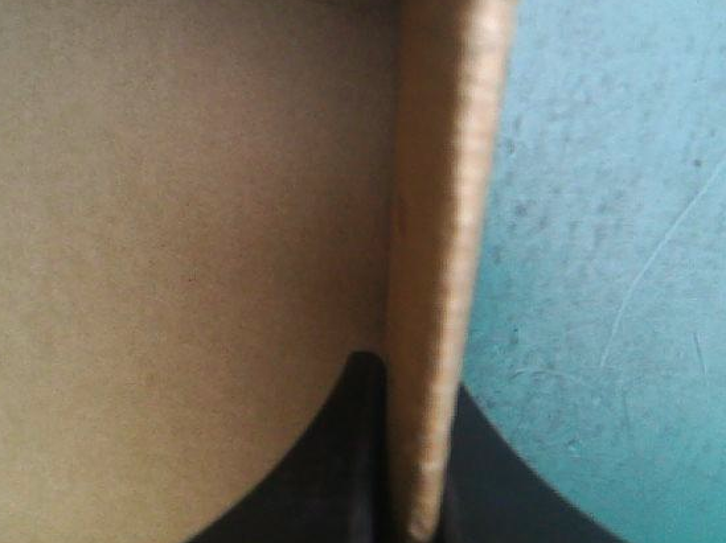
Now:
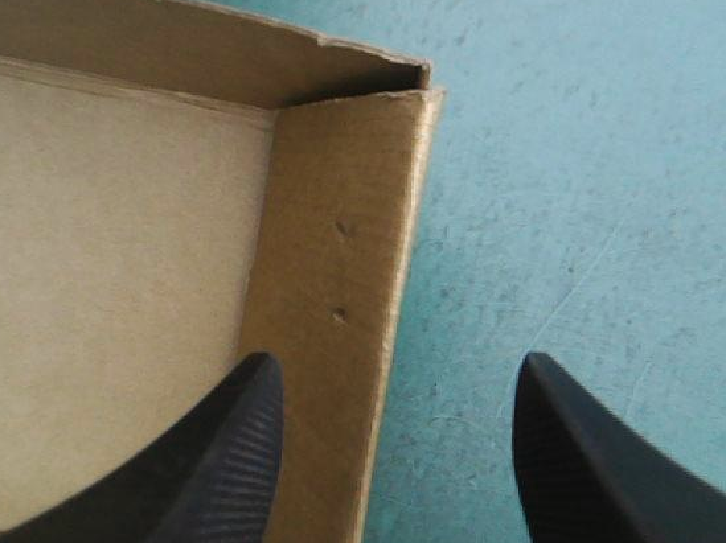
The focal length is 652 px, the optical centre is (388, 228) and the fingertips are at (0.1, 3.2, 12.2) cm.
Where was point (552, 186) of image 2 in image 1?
[667, 48]
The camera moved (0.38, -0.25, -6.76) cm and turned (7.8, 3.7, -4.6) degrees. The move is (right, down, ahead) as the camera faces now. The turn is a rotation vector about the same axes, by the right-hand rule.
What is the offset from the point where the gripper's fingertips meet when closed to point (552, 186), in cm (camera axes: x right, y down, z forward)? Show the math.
In image 1: (667, 48)
Lens distortion: small
Corrected for the turn = (667, 48) rotated by (-7.8, -3.7, 4.6) degrees = (622, 164)
Shift in x = 622 - 552 = 70 px
Pixels from centre = 622 - 388 = 234 px
Depth = (focal length × move right - pixels from centre × move ahead) / shift = (652 × 0.38 - 234 × (-6.76)) / 70 = (247.76 - (-1581.84)) / 70 = 1829.6 / 70 = 26.1 cm
Right of the camera = (x - centre x) × depth / focal length = (552 - 388) × 26.1 / 652 = 6.6 cm
Down from the camera = (y - centre y) × depth / focal length = (186 - 228) × 26.1 / 652 = -1.7 cm
From the fingertips = (right, down, depth) - fingertips = (6.6, -1.7, 26.1) - (0.1, 3.2, 12.2) = (6.5, -4.9, 13.9) cm
Between the fingers? no
